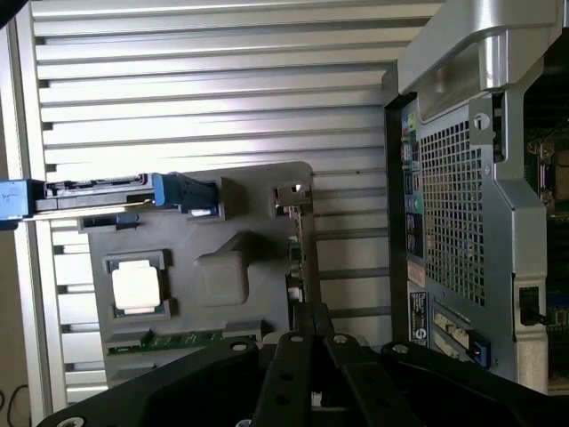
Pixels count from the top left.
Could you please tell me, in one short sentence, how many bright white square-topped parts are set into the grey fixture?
There is one bright white square-topped part.
Is the point at <296, 257> nearer to the camera than the surface at <378, 246>, or the other way round?
point at <296, 257>
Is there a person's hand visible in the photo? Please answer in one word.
No
Please tell me the depth of the holder at <231, 267> as seen from the camera. (Unit: millimeters) Just the number.
196
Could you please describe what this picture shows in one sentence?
A black gripper reaches over a grey fixture holding computer parts on a ridged silver metal surface, with an open metal computer case to the right.
